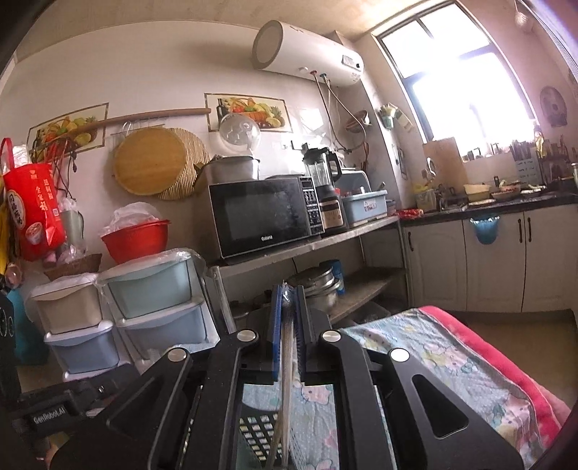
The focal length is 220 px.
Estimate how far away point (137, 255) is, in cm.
61.5
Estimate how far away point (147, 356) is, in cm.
57.7
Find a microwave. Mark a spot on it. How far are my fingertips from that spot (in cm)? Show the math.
Where the fingertips would meet: pixel (288, 299), depth ≈ 12.9 cm
Microwave: pixel (241, 217), depth ≈ 77.1 cm
Forward = object depth − fingertip depth = 77.1 − 12.9 = 64.2 cm
Right of the fingertips ≈ -16.0 cm
Down from the fingertips ≈ -10.8 cm
Distance = √(forward² + right² + down²) = √(64.2² + (-16.0)² + (-10.8)²) = 67.0 cm
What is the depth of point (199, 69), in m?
1.04
